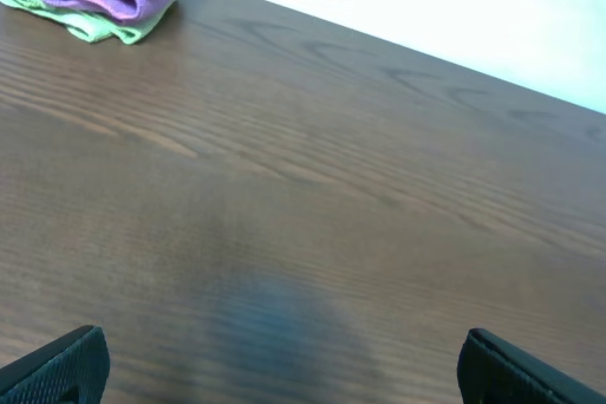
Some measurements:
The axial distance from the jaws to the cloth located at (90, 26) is 325 millimetres.
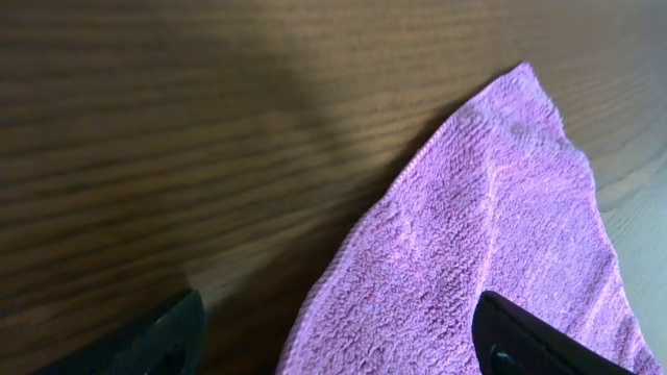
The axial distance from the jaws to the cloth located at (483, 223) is 74 millimetres.
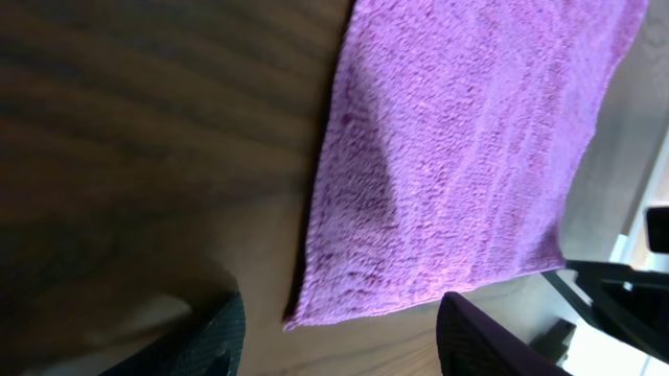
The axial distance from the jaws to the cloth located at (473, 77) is 84 millimetres.
